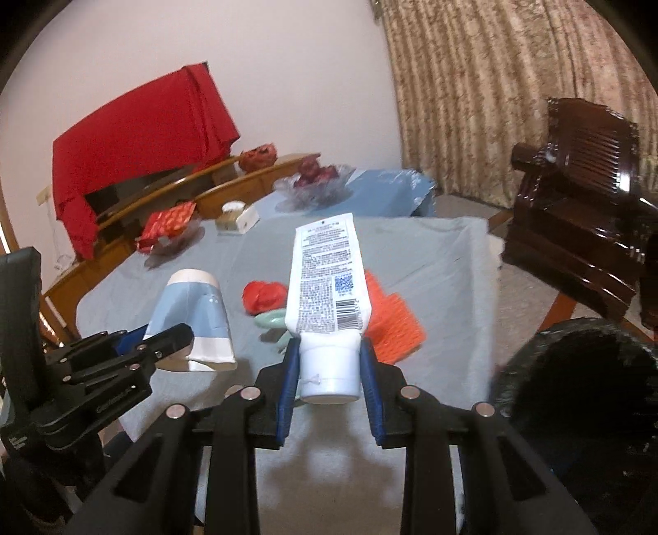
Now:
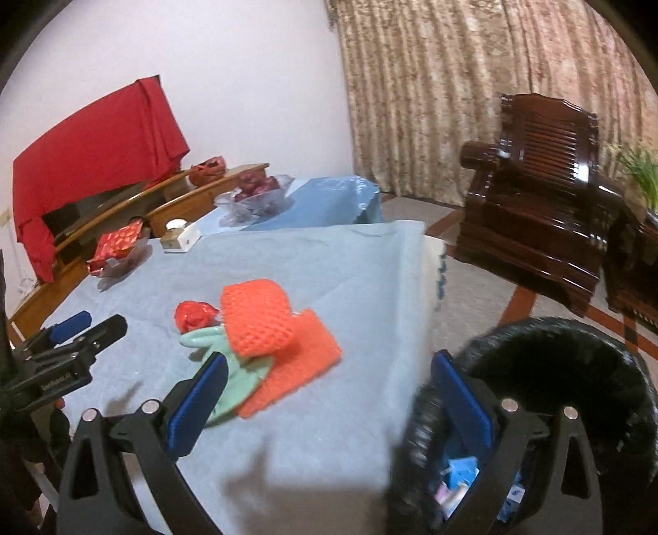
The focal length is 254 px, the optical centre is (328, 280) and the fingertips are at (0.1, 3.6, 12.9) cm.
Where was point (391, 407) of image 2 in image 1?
[473, 389]
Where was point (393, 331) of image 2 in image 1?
[470, 320]
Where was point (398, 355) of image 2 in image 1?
[477, 342]
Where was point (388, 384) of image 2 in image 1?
[470, 368]
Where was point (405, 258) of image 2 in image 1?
[475, 253]
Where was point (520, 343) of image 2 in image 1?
[577, 340]
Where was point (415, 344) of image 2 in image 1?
[489, 333]
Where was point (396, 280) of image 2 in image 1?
[469, 274]
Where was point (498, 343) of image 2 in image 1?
[560, 337]
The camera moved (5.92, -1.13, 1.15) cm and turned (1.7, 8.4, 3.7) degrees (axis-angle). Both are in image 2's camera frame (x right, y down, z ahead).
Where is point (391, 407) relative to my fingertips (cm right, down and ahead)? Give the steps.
Same point in image 1: (473, 389)
Lens distortion: too large to triangulate
Depth ≈ 19.7 cm
Right of the camera ≈ 5.5 cm
Down from the camera ≈ 11.0 cm
From the fingertips = (right, down, depth) - fingertips = (5.5, 11.0, 19.7) - (0.1, 3.6, 12.9) = (5.4, 7.4, 6.8) cm
Between the fingers? no
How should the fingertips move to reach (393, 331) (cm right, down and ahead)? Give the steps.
Same point in image 1: (470, 320)
Lens distortion: too large to triangulate
Depth ≈ 26.7 cm
Right of the camera ≈ 7.0 cm
Down from the camera ≈ 5.5 cm
From the fingertips = (right, down, depth) - fingertips = (7.0, 5.5, 26.7) - (0.1, 3.6, 12.9) = (6.9, 1.9, 13.8) cm
Between the fingers? no
